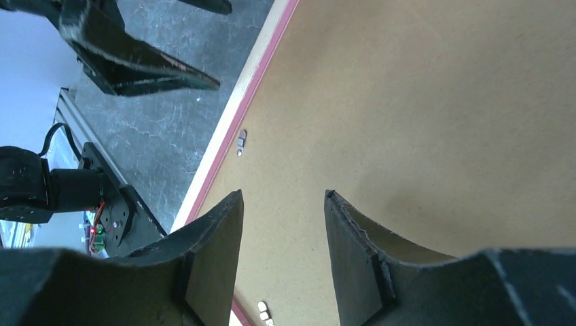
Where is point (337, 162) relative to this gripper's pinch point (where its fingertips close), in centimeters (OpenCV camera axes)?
(3.8, -1.8, 5.6)

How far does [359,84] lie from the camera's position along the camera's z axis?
204 mm

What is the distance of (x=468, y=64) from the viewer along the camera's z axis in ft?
0.544

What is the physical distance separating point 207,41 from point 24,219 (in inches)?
12.65

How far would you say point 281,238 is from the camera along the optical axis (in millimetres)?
230

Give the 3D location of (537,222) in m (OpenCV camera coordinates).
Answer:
(0.126, 0.029, 0.145)

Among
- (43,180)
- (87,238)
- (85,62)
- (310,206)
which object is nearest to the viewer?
(85,62)

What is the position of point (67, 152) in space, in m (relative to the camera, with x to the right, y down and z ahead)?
(-0.422, -0.022, 0.561)

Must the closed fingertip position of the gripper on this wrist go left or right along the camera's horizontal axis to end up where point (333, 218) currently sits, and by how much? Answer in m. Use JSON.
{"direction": "right", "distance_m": 0.020}

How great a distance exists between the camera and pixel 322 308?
0.211 m

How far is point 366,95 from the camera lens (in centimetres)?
20.1

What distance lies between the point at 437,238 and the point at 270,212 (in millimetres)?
121

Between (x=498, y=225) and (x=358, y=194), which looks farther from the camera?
(x=358, y=194)

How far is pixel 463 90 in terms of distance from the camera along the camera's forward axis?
0.167 meters

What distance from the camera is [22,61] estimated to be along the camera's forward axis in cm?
55.6

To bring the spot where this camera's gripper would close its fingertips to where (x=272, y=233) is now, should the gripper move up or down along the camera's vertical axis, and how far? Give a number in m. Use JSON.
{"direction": "down", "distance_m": 0.039}

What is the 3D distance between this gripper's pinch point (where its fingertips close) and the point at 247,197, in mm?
111

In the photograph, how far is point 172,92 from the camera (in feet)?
1.154

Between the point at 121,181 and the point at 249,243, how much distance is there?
274 mm

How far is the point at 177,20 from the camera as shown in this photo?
0.352 metres

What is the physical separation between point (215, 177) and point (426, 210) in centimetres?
18.6

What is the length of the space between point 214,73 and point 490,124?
248mm

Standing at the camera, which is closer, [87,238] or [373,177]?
[373,177]

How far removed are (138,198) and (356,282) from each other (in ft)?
1.257

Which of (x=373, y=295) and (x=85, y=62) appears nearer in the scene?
(x=373, y=295)

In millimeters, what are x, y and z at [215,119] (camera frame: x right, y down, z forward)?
(-73, -45, 301)

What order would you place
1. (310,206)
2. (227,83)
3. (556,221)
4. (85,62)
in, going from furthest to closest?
1. (227,83)
2. (310,206)
3. (85,62)
4. (556,221)
